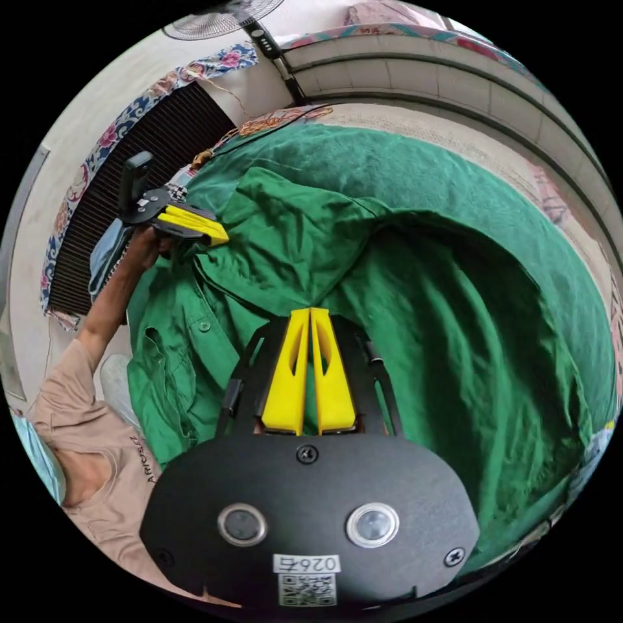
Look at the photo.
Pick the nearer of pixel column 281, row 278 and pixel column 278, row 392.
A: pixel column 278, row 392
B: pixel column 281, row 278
A: pixel column 278, row 392
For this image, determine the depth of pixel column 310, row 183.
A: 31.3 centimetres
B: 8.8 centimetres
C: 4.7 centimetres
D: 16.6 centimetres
A: 31.3 centimetres
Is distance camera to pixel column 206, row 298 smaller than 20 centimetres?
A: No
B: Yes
A: No
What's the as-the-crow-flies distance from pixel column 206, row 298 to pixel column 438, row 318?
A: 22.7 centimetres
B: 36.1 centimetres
B: 36.1 centimetres
